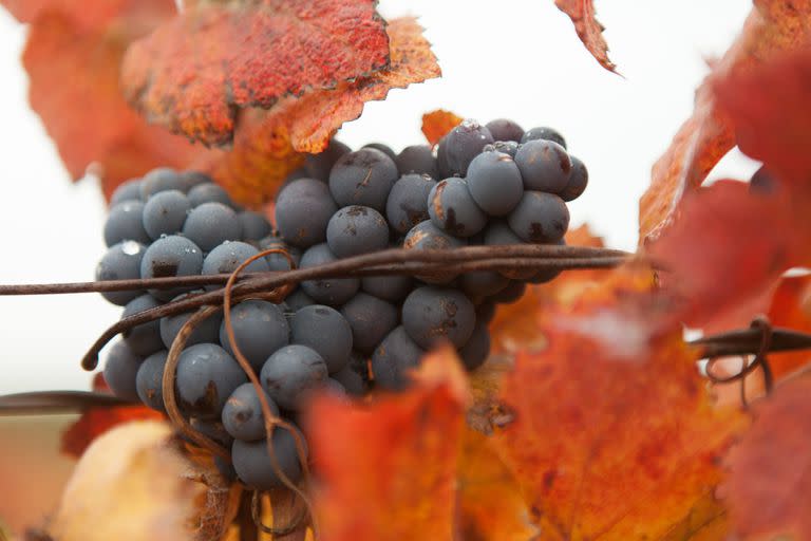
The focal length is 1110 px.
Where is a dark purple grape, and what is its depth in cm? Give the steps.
Position in the image: (438, 316)
Edges: (402, 312), (475, 321)
Apparent size = √((475 - 402)² + (321 - 312)²) = 74 px
Physical size ≈ 1.4 cm
Distance from the camera = focal length × physical size / apparent size = 1110 × 1.4 / 74 = 21.0 cm
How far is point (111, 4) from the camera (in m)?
0.29
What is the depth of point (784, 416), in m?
0.17
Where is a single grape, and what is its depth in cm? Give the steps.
Position in the image: (263, 464)
Edges: (233, 465), (305, 456)
Apparent size = √((305 - 233)² + (465 - 456)²) = 73 px
Physical size ≈ 1.3 cm
Distance from the camera = focal length × physical size / apparent size = 1110 × 1.3 / 73 = 19.8 cm
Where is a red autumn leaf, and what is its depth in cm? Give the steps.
Position in the image: (93, 105)
Edges: (34, 22), (142, 172)
Apparent size = √((142 - 34)² + (172 - 22)²) = 185 px
Physical size ≈ 4.8 cm
Distance from the camera = focal length × physical size / apparent size = 1110 × 4.8 / 185 = 28.8 cm
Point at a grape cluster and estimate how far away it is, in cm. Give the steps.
Position in the image: (328, 310)
Edges: (105, 369), (586, 174)
Apparent size = √((586 - 105)² + (369 - 174)²) = 519 px
Physical size ≈ 9.9 cm
Distance from the camera = focal length × physical size / apparent size = 1110 × 9.9 / 519 = 21.2 cm
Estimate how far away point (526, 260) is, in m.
0.20
